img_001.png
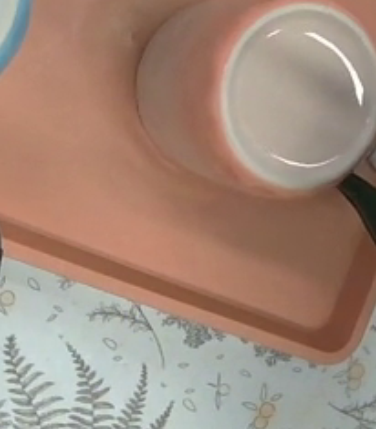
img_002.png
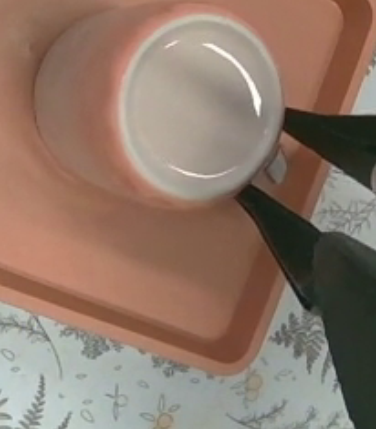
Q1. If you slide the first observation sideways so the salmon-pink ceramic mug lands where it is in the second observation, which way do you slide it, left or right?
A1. left

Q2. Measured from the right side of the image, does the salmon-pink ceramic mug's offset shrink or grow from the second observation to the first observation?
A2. shrink

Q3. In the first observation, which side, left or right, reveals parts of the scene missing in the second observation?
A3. left

